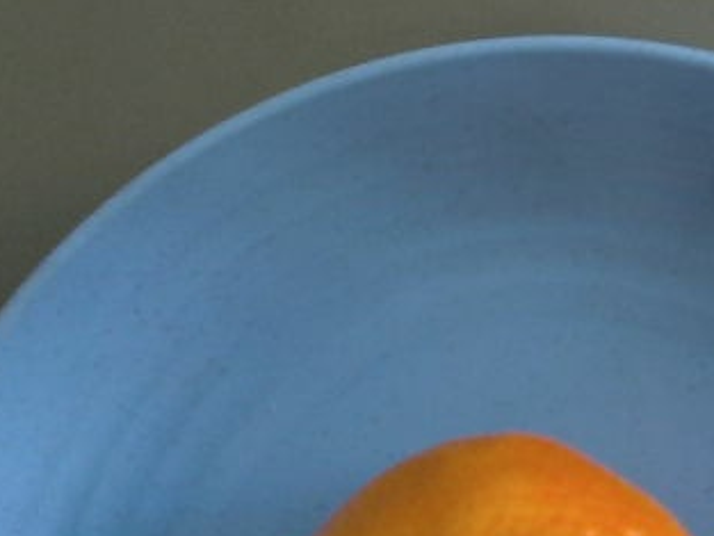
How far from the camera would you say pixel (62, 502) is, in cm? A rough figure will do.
20
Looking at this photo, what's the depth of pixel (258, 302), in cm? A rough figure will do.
20
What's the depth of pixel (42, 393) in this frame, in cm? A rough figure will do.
19
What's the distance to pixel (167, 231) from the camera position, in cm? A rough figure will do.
19
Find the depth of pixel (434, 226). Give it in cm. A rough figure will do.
20
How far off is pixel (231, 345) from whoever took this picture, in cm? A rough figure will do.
20
